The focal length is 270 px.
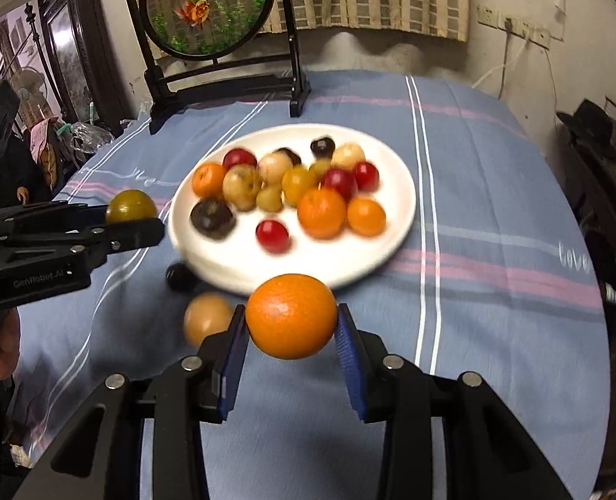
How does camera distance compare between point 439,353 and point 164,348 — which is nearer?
point 439,353

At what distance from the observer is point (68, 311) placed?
22.7 centimetres

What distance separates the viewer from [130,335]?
8.23 inches

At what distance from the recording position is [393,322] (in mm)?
199

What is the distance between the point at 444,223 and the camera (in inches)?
9.77

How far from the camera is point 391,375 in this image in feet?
0.236

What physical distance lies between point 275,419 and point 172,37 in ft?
2.191

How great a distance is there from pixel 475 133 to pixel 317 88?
0.342m

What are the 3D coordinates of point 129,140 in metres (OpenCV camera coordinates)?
(-0.413, -0.256, 0.492)

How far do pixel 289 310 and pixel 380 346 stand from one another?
0.122 ft

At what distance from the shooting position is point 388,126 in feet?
1.210

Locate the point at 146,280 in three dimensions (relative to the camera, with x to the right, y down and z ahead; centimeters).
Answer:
(-17.2, 3.4, 25.1)

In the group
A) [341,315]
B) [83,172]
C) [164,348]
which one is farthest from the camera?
[83,172]

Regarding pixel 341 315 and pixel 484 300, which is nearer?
pixel 341 315

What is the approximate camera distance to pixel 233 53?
3.201 ft

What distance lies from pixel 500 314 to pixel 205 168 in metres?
0.326

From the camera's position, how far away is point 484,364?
6.38 inches

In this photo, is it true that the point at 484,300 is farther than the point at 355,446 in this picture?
Yes

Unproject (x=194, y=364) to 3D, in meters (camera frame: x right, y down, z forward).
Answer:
(-0.035, 0.036, 0.073)

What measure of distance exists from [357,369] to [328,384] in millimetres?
113

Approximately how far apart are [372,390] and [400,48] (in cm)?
115.9

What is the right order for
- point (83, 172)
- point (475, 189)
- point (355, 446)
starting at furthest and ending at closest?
point (83, 172), point (475, 189), point (355, 446)

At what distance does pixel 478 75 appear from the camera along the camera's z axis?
0.753m
